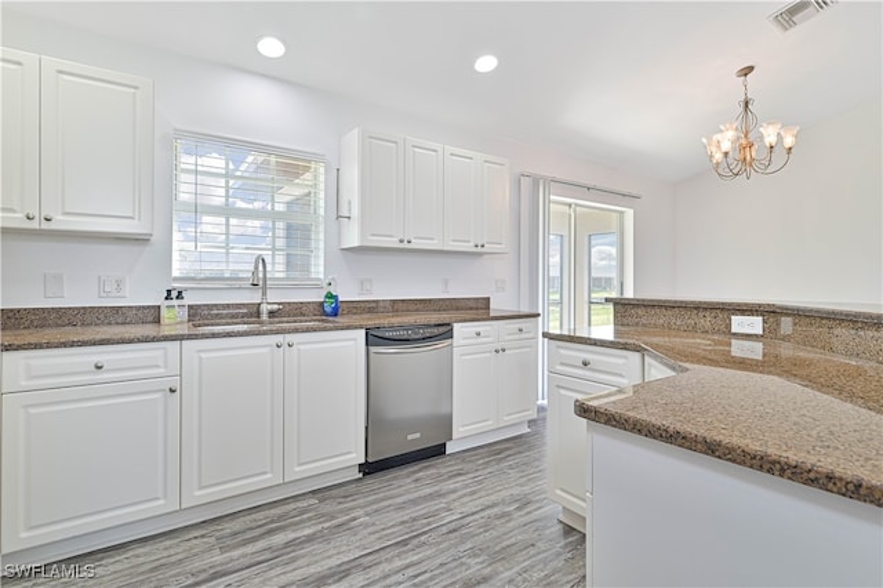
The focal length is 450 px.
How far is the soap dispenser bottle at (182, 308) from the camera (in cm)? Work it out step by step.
Edges: (181, 289), (183, 322)
Actual size ≈ 19.2 cm
Size in the image = √((183 − 181)² + (322 − 289)²) = 33 px
Depth = focal length × actual size ÷ size in the image = 450 × 19.2 ÷ 33 = 261.8 cm
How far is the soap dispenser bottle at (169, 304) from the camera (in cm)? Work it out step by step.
Edges: (168, 288), (168, 324)
Actual size ≈ 20.8 cm
Size in the image = 324 − 288 = 36 px
Depth = focal length × actual size ÷ size in the image = 450 × 20.8 ÷ 36 = 260.0 cm
